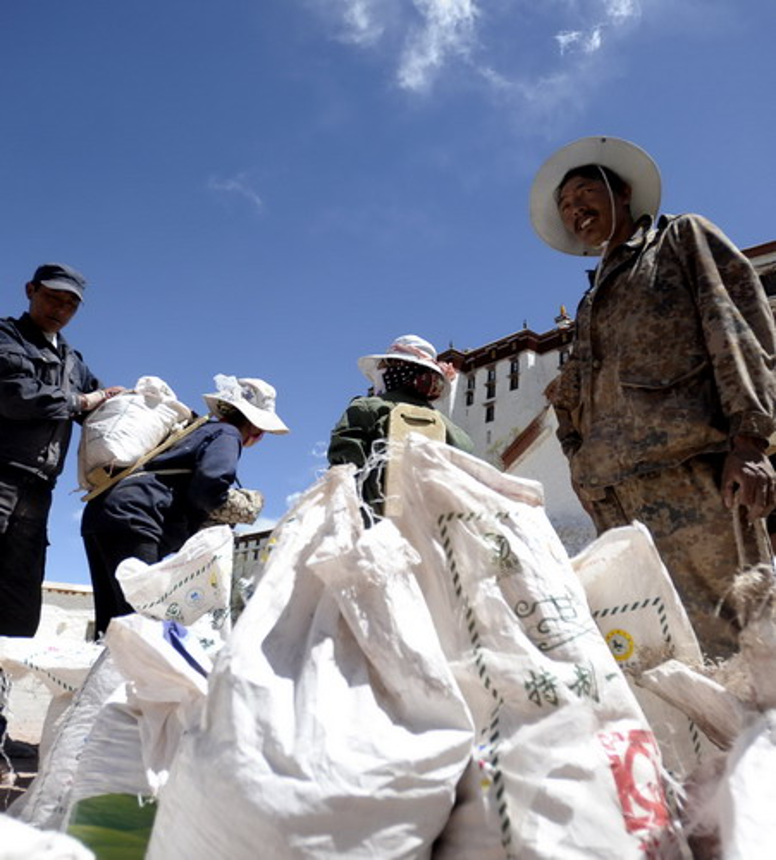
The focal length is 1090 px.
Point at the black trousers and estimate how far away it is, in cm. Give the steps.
Location: (107, 566)
Endpoints: (95, 637), (124, 534)
Apparent span = √((124 − 95)² + (637 − 534)²) = 107 px
True span ≈ 35.9 cm
Distance = focal length × true span / apparent span = 1090 × 35.9 / 107 = 365.7 cm
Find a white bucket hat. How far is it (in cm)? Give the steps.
Location: (580, 157)
Endpoints: (530, 217), (651, 159)
Apparent span = √((651 − 530)² + (217 − 159)²) = 134 px
True span ≈ 43.0 cm
Distance = focal length × true span / apparent span = 1090 × 43.0 / 134 = 349.8 cm
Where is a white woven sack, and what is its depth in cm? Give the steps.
Location: (644, 630)
Endpoints: (609, 530), (692, 771)
Apparent span = √((692 − 609)² + (771 − 530)²) = 255 px
True span ≈ 53.8 cm
Distance = focal length × true span / apparent span = 1090 × 53.8 / 255 = 230.0 cm
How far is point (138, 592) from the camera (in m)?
2.77
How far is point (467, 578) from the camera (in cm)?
212.5
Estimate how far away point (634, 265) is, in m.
3.22
